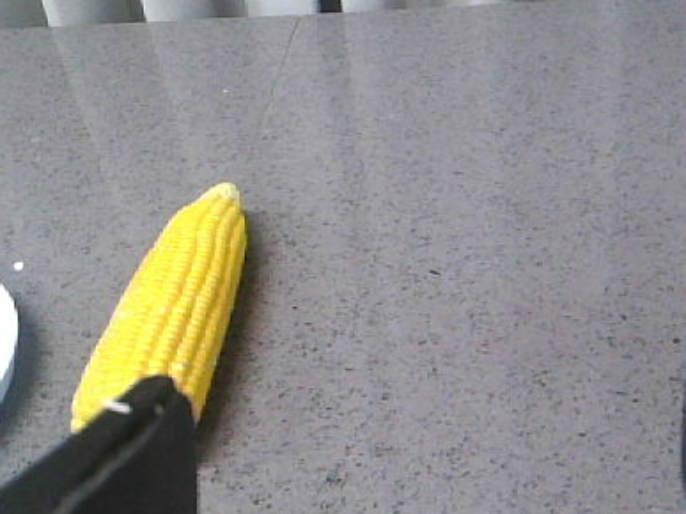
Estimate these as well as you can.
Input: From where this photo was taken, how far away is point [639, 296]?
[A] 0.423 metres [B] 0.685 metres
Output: [A] 0.423 metres
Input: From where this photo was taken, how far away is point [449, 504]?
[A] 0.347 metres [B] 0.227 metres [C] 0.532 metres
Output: [A] 0.347 metres
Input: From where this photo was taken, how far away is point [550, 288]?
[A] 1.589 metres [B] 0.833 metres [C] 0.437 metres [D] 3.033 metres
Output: [C] 0.437 metres
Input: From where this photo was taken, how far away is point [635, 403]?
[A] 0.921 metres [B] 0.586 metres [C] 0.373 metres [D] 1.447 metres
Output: [C] 0.373 metres
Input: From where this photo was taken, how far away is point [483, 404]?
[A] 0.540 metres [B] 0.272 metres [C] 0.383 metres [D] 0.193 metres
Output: [C] 0.383 metres
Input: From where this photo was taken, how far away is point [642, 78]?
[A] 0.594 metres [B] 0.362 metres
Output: [A] 0.594 metres
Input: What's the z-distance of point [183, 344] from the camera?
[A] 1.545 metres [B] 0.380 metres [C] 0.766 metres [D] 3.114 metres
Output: [B] 0.380 metres
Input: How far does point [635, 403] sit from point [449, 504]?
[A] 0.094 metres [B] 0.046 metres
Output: [A] 0.094 metres
